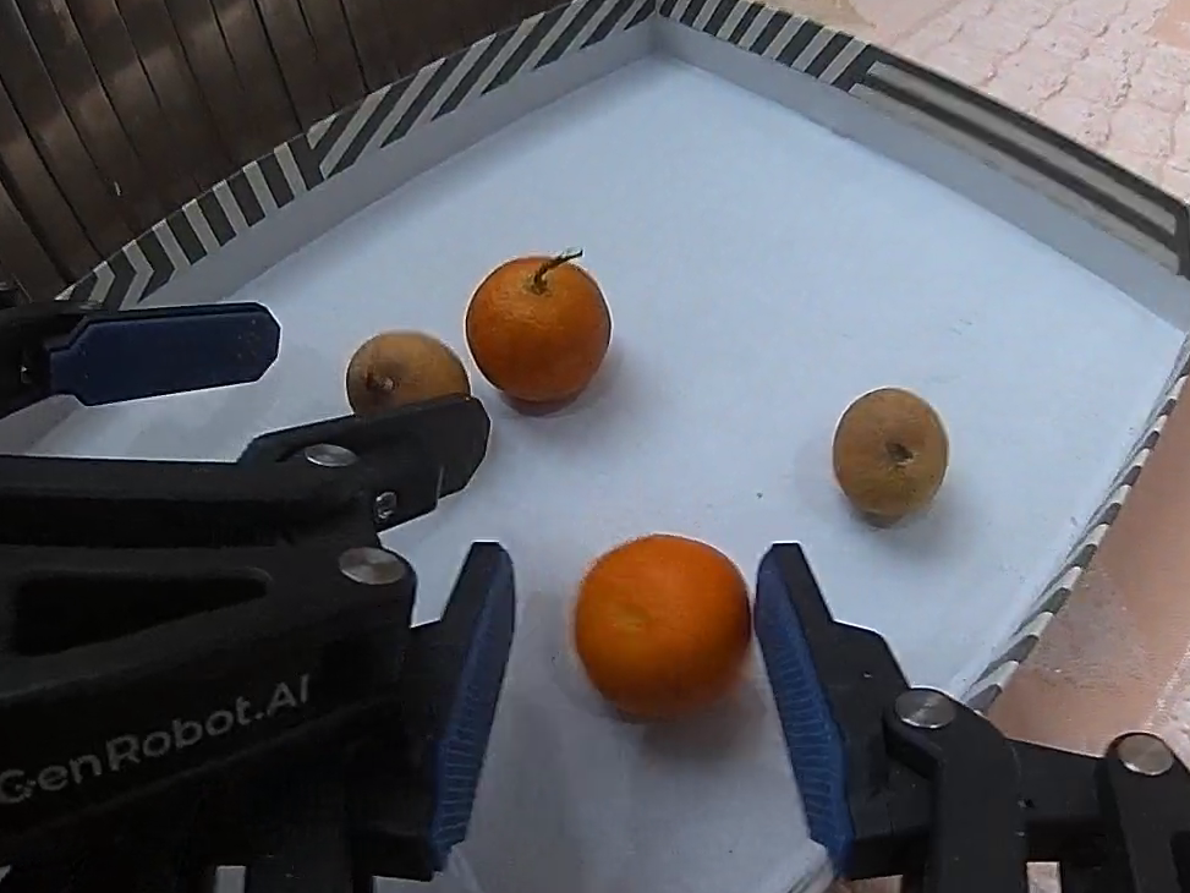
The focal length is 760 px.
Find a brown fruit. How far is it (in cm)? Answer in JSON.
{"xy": [405, 373], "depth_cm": 15.6}
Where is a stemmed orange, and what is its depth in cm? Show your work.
Pixel: (537, 330)
Endpoints: (515, 258), (564, 406)
Apparent span = sqrt((564 - 515)^2 + (406 - 258)^2) = 156 px
Actual span ≈ 3.4 cm
Distance from the camera = focal length * actual span / apparent span = 760 * 3.4 / 156 = 16.6 cm
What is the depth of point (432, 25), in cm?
38.7
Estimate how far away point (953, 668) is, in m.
0.127
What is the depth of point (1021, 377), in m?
0.168
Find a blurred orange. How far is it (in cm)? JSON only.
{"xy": [662, 642], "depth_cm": 11.1}
